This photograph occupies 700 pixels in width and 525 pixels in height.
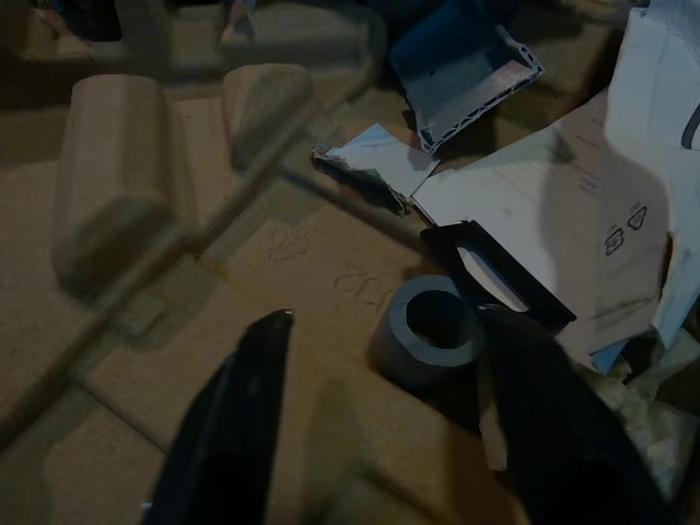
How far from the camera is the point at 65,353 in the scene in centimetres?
12.0

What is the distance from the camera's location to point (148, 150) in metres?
0.14

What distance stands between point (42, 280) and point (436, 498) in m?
0.13

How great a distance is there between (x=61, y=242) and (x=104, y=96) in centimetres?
5.7

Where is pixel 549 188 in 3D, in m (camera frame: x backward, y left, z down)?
(-0.166, -0.076, -0.024)

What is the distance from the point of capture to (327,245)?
0.523 feet

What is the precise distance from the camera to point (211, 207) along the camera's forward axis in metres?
0.15

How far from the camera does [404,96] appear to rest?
0.679 ft

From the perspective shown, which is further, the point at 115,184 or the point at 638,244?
the point at 115,184

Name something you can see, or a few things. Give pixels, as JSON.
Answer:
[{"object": "small grey tube", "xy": [428, 331]}]

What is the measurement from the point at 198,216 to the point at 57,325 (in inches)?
2.05

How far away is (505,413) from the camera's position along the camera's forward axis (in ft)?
0.29

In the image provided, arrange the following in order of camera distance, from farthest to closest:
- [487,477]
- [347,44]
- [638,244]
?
[347,44]
[487,477]
[638,244]

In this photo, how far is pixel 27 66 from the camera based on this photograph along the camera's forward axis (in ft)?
0.57

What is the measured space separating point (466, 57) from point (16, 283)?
18.6cm

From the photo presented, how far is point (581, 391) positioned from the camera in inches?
2.90

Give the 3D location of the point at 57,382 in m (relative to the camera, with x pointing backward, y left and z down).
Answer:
(-0.120, 0.080, 0.035)

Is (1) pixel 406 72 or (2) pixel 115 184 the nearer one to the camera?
(2) pixel 115 184
